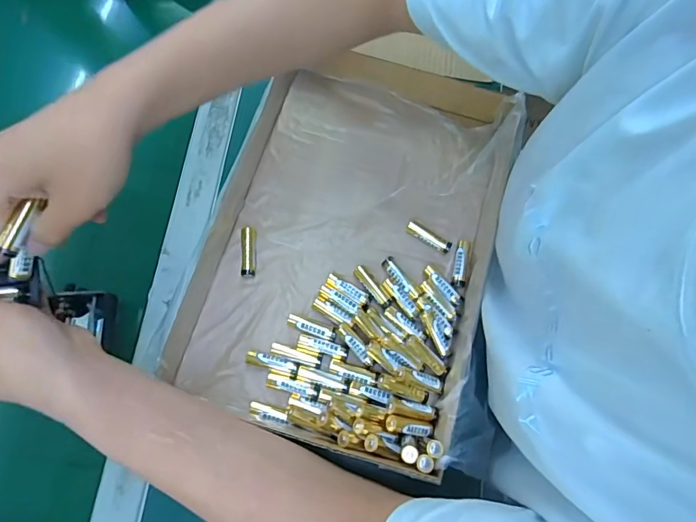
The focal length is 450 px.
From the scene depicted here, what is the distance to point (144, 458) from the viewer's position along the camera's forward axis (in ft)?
1.024

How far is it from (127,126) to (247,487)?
0.264 m

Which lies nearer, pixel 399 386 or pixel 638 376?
pixel 638 376

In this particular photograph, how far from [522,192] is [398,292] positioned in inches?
6.15

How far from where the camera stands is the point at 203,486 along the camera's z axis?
31.8 cm

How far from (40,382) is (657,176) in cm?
38.4

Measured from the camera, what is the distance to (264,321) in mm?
444

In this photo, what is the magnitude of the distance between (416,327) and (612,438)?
0.223 meters

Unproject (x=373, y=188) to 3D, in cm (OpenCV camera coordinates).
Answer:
(2.7, -7.8, 48.6)

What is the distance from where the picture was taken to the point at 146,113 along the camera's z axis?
0.312 meters

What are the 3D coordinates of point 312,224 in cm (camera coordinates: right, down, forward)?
(-3.7, -3.8, 47.3)

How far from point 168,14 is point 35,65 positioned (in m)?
0.441

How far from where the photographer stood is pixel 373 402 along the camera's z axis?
416 millimetres

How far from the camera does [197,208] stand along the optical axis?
1.545 feet

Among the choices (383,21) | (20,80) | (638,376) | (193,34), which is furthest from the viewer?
(20,80)

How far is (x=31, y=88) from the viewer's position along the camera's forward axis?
856mm

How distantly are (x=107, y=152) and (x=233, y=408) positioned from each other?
24.5cm

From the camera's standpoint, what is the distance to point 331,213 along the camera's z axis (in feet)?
1.566

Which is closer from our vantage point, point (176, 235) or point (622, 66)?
point (622, 66)

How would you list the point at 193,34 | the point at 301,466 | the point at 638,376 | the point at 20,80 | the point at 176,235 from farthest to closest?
1. the point at 20,80
2. the point at 176,235
3. the point at 301,466
4. the point at 193,34
5. the point at 638,376

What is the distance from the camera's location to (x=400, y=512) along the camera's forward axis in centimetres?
32.5

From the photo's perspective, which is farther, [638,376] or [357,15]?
[357,15]

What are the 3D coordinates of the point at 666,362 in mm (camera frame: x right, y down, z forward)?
(143, 45, 204)
